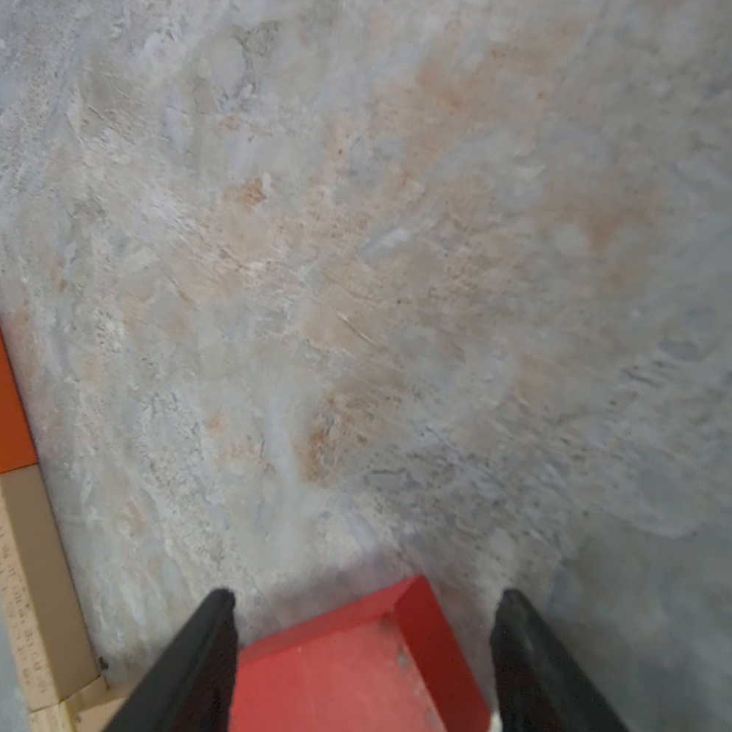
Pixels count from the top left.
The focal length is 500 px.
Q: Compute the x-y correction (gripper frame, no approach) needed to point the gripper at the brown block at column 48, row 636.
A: left: 10.9 centimeters / down: 7.2 centimeters
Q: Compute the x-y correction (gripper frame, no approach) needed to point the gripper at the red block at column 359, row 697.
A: left: 0.3 centimeters / down: 1.8 centimeters
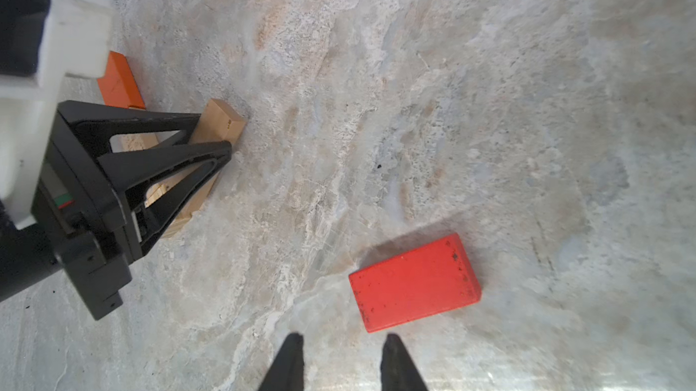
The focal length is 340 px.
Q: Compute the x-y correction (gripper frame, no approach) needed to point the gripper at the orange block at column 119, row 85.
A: left: 19.8 centimeters / up: 1.3 centimeters
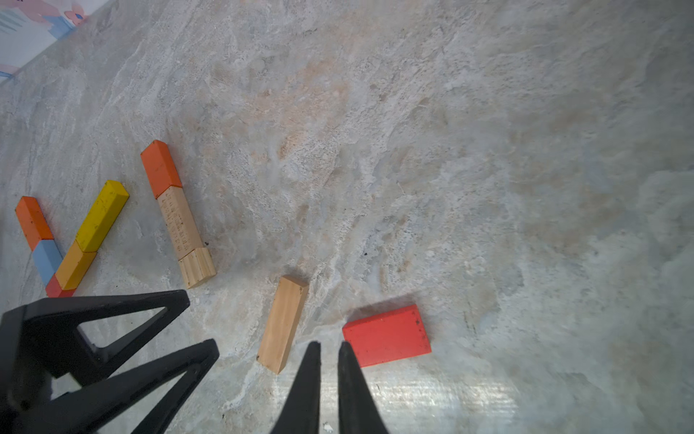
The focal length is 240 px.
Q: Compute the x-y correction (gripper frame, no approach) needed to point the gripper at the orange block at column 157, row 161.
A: left: 20.1 centimeters / up: 1.6 centimeters
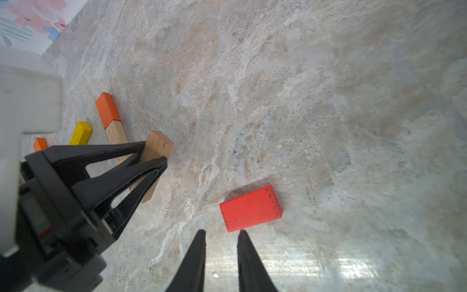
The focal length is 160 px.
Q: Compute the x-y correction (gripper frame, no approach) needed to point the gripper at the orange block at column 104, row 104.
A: left: 21.3 centimeters / up: 2.0 centimeters
